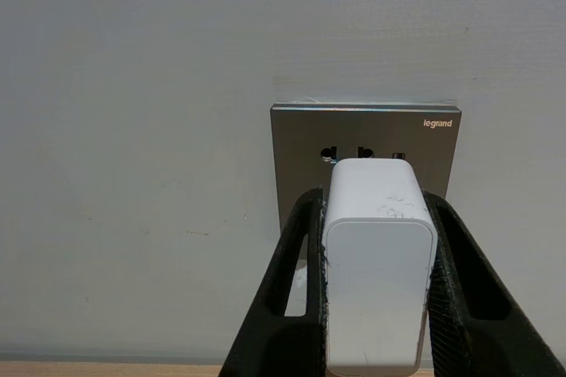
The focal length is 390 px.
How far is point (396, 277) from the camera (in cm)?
9.1
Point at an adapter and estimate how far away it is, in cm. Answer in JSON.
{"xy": [376, 278], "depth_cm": 9.1}
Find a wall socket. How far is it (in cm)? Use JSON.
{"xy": [365, 133], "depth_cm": 16.6}
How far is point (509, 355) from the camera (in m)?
0.066
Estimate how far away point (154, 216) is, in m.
0.191
